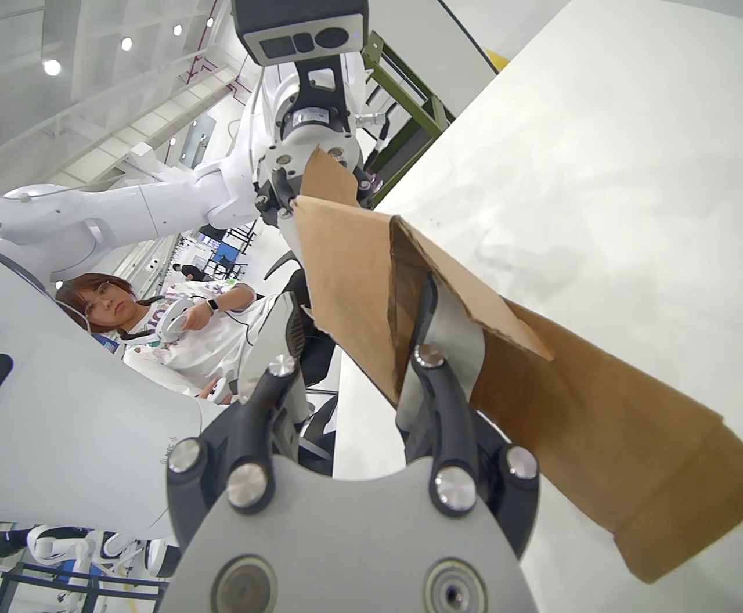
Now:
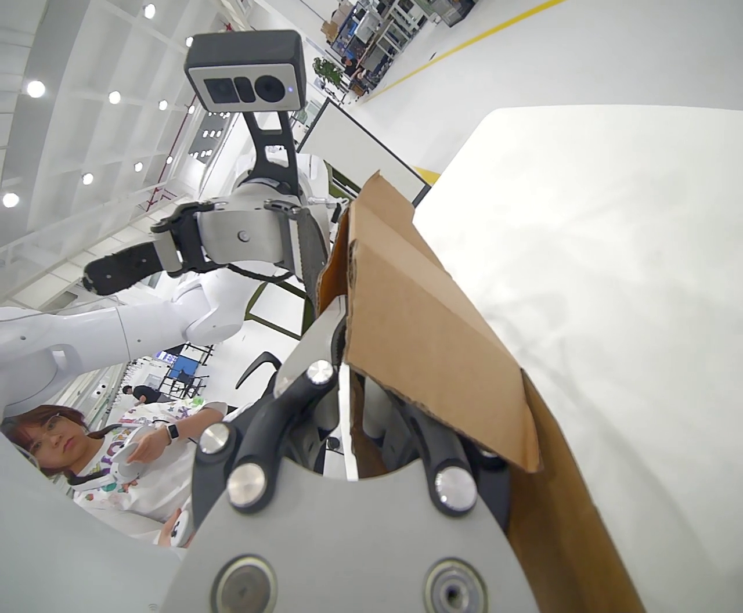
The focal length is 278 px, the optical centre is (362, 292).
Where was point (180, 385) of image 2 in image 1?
[222, 269]
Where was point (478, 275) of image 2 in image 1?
[506, 200]
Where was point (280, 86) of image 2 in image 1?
moved
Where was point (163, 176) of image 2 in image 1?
[204, 41]
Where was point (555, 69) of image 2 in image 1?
out of view
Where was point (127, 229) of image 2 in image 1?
[168, 103]
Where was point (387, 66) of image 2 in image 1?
out of view
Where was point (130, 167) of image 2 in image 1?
[169, 30]
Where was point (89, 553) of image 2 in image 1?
[122, 393]
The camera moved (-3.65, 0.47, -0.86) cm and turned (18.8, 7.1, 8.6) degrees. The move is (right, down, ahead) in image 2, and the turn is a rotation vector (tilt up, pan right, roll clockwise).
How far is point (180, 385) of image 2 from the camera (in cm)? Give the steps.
In image 1: (222, 269)
Lens distortion: small
With the camera's turn undone = (222, 269) rotated by (-18.8, -7.1, -8.6) degrees = (174, 390)
Parallax in x = 174 − 180 = -6 px, too small to triangulate
Estimated depth ≈ 426.9 cm
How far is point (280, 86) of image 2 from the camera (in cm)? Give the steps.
In image 1: it moved, so can't triangulate
Estimated depth ≈ 16.0 cm
